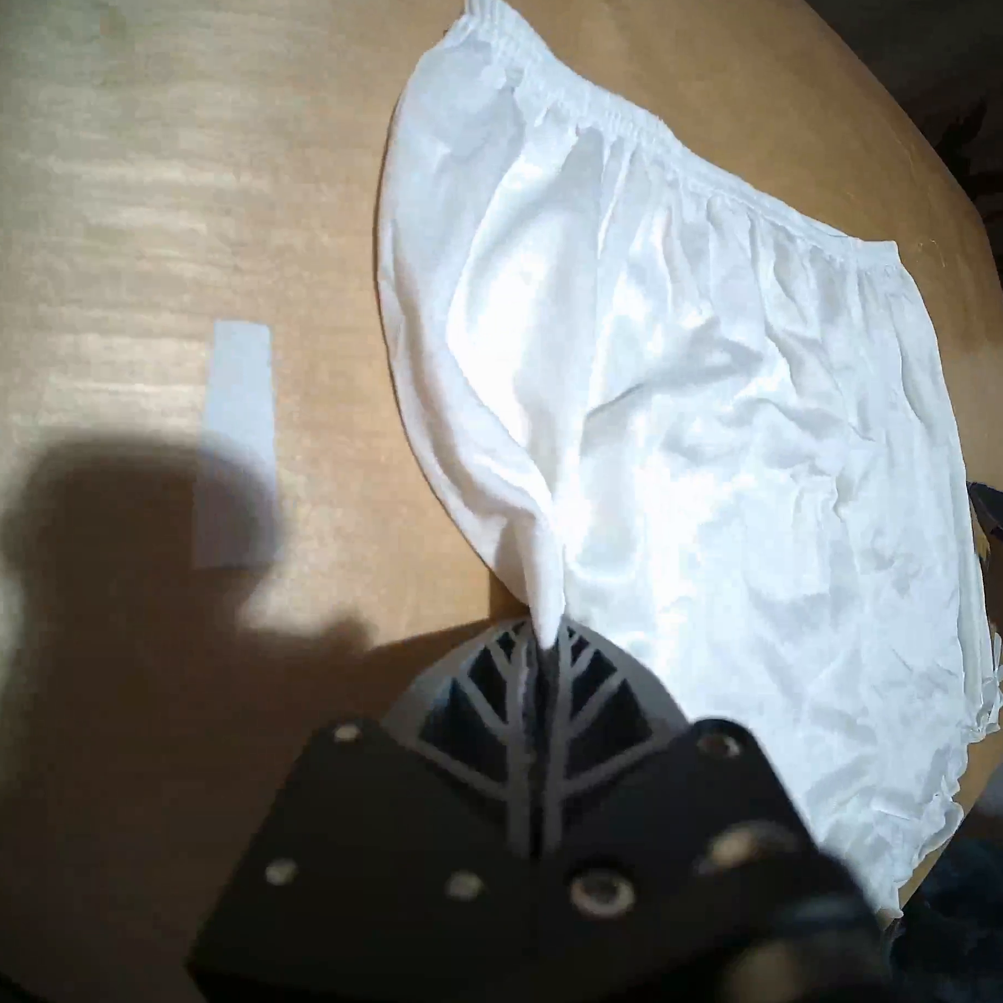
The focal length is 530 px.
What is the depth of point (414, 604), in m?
0.107
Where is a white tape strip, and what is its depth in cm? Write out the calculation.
Location: (236, 480)
Edges: (201, 444), (274, 444)
Size in the image = 274 - 201 = 73 px
Real size ≈ 1.2 cm
Depth = focal length · real size / size in the image = 530 · 1.2 / 73 = 8.7 cm
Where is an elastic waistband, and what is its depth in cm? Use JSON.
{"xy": [490, 19], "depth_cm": 13.5}
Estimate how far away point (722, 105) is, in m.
0.213
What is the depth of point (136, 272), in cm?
8.4
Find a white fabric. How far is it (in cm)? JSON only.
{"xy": [675, 408], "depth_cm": 15.4}
